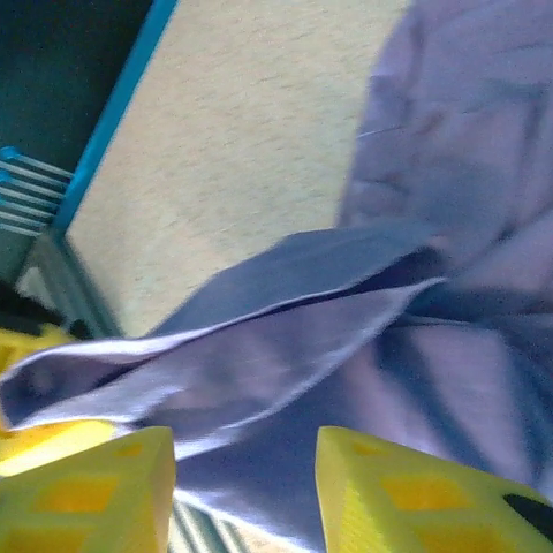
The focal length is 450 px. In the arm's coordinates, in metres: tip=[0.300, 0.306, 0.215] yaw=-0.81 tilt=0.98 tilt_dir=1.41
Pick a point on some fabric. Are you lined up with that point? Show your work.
Fabric: at (357, 333)
Where the gripper would land if it went straight down: (496, 419)
Offset right in the image ≈ -0.009 m
Offset up in the image ≈ 0.032 m
Image right, in the arm's axes = (cos(yaw), sin(yaw)) = (cos(-0.81), sin(-0.81)) = (0.689, -0.724)
Image up, in the arm's axes = (-sin(yaw), cos(yaw)) = (0.724, 0.689)
Move = offset right × image right + offset up × image up = -0.009 × (0.689, -0.724) + 0.032 × (0.724, 0.689) = (0.017, 0.029) m
Target = tip + move = (0.300, 0.306) + (0.017, 0.029) = (0.317, 0.335) m
Distance to move = √(0.017² + 0.029²) = 0.034 m
Lined up (within 0.02 m)? 0.034 ≥ 0.02, so no
